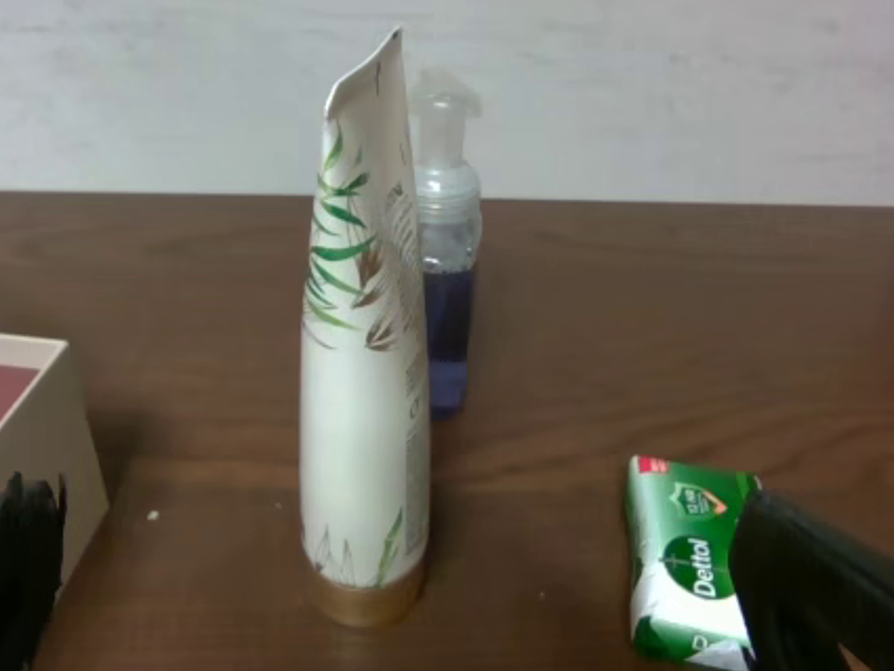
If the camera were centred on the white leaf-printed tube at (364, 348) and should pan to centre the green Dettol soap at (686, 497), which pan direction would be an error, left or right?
left

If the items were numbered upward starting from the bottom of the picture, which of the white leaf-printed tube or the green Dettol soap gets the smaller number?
the green Dettol soap

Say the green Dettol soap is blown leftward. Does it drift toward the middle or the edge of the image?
the middle

